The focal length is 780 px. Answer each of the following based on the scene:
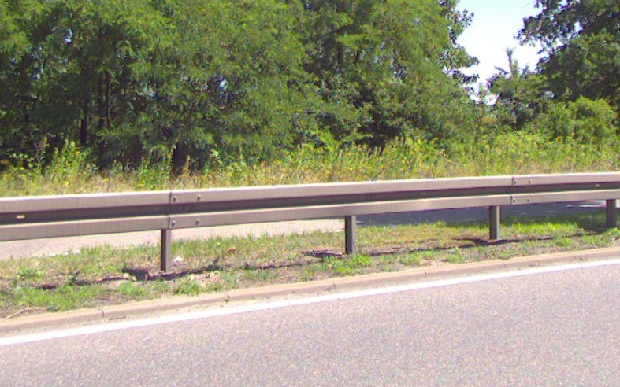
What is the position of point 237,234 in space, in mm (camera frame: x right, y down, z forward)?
(-798, 416, 8406)

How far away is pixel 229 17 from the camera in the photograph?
55.3 ft

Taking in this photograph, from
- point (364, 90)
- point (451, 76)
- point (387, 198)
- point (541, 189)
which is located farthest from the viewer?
point (451, 76)

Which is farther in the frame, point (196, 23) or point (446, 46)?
point (446, 46)

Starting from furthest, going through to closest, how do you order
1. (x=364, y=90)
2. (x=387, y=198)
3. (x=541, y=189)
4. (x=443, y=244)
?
(x=364, y=90), (x=541, y=189), (x=443, y=244), (x=387, y=198)

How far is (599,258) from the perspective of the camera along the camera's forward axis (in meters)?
8.00

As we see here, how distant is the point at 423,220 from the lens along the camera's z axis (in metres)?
9.98

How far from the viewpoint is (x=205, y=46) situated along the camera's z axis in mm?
17066

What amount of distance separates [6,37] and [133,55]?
305 cm

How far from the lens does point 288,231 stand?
8.69 metres

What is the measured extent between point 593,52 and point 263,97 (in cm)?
1502

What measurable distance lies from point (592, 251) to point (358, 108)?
48.6 ft

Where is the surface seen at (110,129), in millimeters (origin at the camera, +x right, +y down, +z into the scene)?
(-4223, -1290, 16036)

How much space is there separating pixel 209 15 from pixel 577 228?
10443mm

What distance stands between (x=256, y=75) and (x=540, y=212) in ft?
25.7

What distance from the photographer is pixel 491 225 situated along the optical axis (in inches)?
350

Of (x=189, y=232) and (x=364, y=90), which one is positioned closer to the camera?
(x=189, y=232)

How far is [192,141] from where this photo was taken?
1634 cm

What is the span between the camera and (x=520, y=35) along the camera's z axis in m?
35.6

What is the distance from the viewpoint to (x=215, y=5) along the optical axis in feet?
56.0

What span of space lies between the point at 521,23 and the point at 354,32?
1276cm

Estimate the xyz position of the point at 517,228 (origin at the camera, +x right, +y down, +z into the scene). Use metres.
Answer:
(2.34, 0.36, 9.24)

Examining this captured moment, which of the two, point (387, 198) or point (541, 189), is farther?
point (541, 189)
